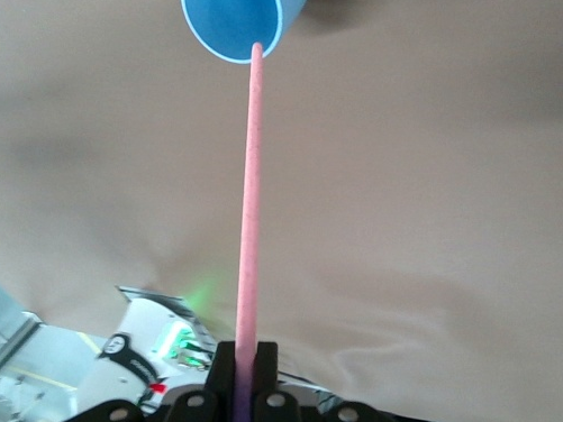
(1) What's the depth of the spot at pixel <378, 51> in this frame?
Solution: Estimated at 387 mm.
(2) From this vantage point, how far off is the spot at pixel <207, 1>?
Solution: It's about 321 mm away.
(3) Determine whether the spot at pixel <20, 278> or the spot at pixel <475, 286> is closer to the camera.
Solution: The spot at pixel <475, 286> sits closer.
